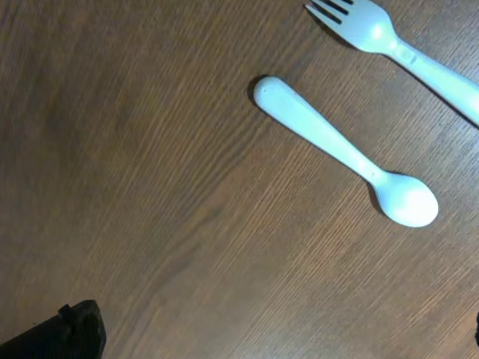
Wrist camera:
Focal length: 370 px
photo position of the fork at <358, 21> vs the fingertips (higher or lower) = higher
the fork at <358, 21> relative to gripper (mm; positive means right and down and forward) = 45, -70, 167
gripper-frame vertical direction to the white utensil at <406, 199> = down
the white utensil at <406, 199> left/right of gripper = right
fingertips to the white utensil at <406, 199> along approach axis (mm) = 160
